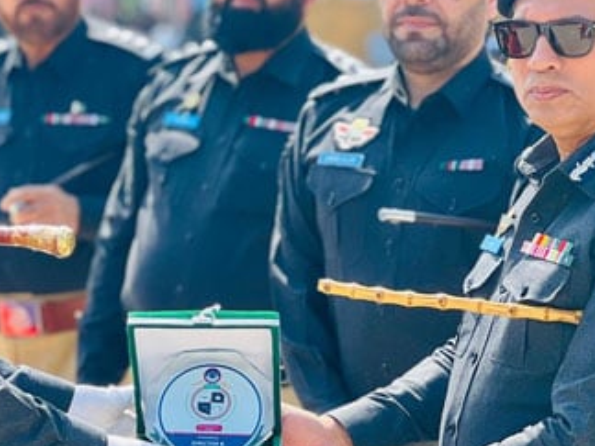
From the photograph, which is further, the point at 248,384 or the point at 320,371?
the point at 320,371

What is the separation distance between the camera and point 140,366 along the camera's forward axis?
363 cm

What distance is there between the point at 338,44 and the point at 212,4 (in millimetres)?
14915

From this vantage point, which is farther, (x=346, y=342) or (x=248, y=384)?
(x=346, y=342)

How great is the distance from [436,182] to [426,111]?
0.23 m

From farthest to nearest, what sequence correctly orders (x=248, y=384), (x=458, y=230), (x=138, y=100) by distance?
(x=138, y=100) → (x=458, y=230) → (x=248, y=384)

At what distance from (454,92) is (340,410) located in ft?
3.49

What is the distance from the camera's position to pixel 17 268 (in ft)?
19.3

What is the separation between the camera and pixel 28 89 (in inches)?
243

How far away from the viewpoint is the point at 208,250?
5218 millimetres

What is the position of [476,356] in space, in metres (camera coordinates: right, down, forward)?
(0.35, 0.26, 3.49)

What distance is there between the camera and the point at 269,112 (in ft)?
17.6

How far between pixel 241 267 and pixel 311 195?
20.9 inches

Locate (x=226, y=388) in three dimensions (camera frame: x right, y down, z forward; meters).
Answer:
(-0.14, 0.33, 3.61)

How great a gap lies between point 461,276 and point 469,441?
1.11 metres

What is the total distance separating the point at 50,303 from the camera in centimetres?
595

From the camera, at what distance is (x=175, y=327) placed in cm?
359

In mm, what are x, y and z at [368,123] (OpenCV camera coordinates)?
(187, -262, 4732)

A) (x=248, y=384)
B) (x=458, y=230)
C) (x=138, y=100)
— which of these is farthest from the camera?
(x=138, y=100)

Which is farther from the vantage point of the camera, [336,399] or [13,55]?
[13,55]

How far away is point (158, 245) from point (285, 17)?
31.1 inches

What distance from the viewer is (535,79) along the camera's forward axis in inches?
132

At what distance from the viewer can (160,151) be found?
5.44 meters
